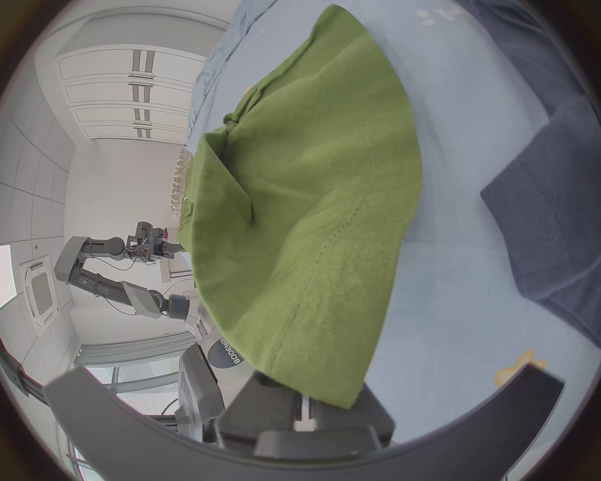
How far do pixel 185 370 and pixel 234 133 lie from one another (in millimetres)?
351

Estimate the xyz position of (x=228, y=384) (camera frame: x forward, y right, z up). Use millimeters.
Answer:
(164, -98, -195)

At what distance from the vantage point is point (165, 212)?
263.6 centimetres

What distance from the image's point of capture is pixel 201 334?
1.170ft

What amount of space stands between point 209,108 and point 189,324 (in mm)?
775

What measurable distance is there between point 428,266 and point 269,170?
0.134m

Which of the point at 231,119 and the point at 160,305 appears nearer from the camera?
the point at 231,119

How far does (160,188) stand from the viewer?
2.500 metres

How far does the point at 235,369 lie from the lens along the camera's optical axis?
19.1cm

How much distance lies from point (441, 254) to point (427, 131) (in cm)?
6.5

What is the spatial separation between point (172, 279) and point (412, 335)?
12.953ft

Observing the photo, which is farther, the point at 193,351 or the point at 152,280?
the point at 152,280

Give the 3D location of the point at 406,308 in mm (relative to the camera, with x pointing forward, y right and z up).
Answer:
(77, 61, -38)

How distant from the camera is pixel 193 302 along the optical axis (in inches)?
16.69

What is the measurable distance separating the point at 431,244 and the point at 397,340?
6.3 centimetres

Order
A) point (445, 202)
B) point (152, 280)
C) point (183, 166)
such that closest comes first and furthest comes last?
1. point (445, 202)
2. point (183, 166)
3. point (152, 280)

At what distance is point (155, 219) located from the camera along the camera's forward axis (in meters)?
2.500

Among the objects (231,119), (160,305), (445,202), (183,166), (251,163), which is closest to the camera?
(445,202)

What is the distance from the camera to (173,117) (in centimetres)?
124.3

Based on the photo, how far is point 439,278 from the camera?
0.064m

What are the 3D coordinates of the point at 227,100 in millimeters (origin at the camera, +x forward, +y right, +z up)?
(307, -183, 354)

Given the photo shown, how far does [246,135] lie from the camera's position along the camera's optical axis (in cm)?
14.0

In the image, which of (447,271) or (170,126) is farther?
(170,126)
